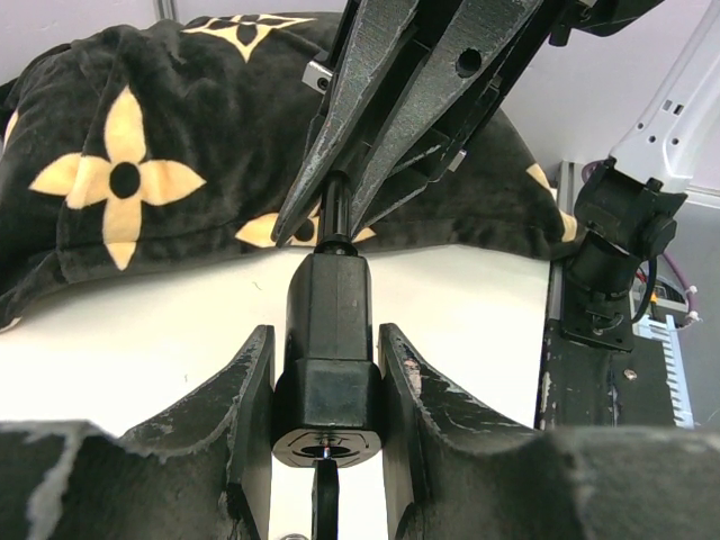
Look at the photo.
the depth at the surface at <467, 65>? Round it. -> 16cm.
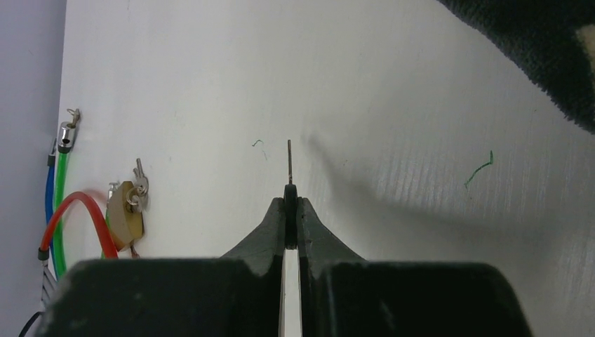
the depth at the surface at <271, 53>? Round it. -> 21cm.
